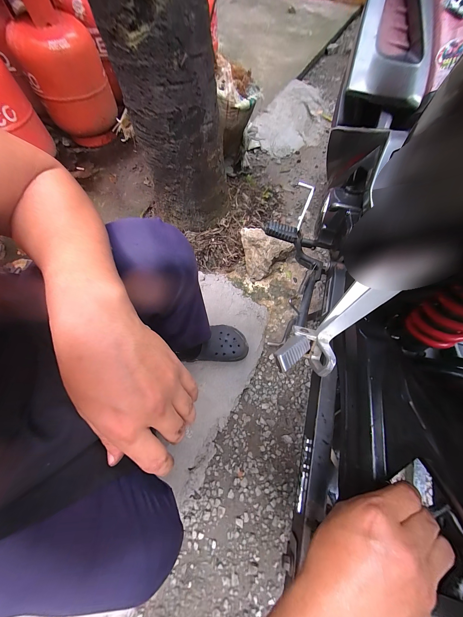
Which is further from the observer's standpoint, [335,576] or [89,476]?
[89,476]

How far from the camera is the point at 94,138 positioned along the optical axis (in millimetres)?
1041

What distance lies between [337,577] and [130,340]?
24.7cm

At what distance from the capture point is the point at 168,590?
1.705ft

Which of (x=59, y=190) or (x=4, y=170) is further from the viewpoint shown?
(x=59, y=190)

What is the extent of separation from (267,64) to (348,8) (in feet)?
2.727

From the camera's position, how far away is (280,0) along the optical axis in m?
1.654

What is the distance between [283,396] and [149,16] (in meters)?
0.928

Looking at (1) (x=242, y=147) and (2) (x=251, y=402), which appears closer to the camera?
(2) (x=251, y=402)

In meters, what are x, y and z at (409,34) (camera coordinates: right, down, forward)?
(0.323, -0.495, 0.393)

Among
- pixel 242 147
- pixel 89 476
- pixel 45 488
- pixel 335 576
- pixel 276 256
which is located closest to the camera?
pixel 335 576

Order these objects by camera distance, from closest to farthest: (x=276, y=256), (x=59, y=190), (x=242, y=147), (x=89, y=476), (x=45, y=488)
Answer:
(x=59, y=190) → (x=45, y=488) → (x=89, y=476) → (x=276, y=256) → (x=242, y=147)

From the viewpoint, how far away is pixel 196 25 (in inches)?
16.90

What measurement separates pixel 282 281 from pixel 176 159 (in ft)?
1.730

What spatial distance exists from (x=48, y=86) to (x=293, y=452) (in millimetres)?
1560

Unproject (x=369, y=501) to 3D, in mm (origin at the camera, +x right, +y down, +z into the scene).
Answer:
(119, 167, 188)

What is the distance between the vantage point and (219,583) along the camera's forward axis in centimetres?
52.1

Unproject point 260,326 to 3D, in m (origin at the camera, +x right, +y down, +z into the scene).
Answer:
(0.102, 0.063, 0.753)

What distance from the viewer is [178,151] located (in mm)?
603

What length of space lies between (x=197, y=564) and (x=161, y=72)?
45.04 inches

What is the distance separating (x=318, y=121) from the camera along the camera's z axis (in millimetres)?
1255

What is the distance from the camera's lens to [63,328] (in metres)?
0.158

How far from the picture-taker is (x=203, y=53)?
467mm
